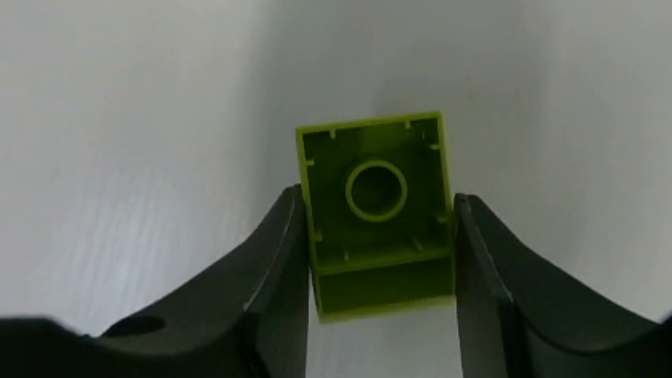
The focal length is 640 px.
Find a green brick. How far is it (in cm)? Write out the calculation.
Pixel: (373, 176)
Opposite edges: (368, 119), (390, 309)
Apparent span = sqrt((390 - 368)**2 + (309 - 119)**2) = 191 px
Real span ~ 4.0 cm
Distance from the camera = focal length * real span / apparent span = 640 * 4.0 / 191 = 13.4 cm
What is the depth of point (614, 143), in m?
0.178
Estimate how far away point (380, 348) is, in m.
0.177
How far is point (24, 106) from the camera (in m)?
0.181
